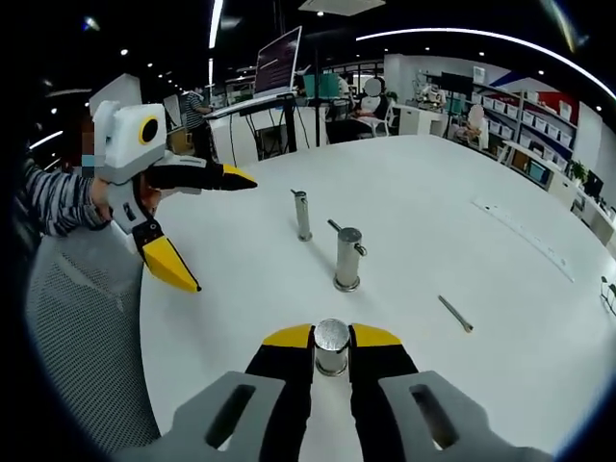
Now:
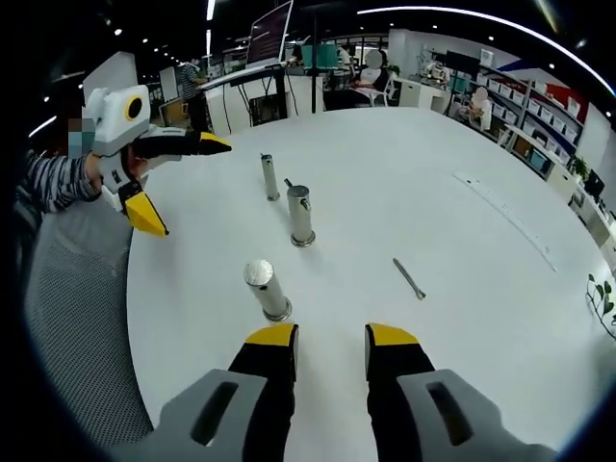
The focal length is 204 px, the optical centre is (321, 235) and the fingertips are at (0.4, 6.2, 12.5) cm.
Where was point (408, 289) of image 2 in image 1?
[455, 323]
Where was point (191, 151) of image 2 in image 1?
[212, 185]
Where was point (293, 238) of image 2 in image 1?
[336, 282]
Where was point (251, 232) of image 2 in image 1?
[287, 276]
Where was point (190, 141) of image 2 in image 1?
[211, 173]
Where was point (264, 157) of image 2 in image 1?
[297, 194]
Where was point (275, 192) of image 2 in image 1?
[308, 231]
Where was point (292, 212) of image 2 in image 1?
[340, 256]
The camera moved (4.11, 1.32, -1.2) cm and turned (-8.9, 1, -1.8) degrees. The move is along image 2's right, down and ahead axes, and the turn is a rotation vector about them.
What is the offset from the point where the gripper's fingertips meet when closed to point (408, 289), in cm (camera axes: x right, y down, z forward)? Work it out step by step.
Same point in image 1: (455, 323)
Lens distortion: too large to triangulate
Estimated depth ≈ 18.2 cm
Right of the camera ≈ 8.4 cm
Down from the camera ≈ 5.2 cm
From the fingertips = (right, down, depth) - fingertips = (8.4, 5.2, 18.2) - (0.4, 6.2, 12.5) = (8.0, -1.0, 5.7) cm
Between the fingers? no
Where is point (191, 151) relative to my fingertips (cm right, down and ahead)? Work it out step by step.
Same point in image 1: (212, 185)
Lens distortion: too large to triangulate
Estimated depth ≈ 20.7 cm
Right of the camera ≈ -16.8 cm
Down from the camera ≈ -10.8 cm
From the fingertips = (right, down, depth) - fingertips = (-16.8, -10.8, 20.7) - (0.4, 6.2, 12.5) = (-17.2, -17.0, 8.2) cm
Between the fingers? no
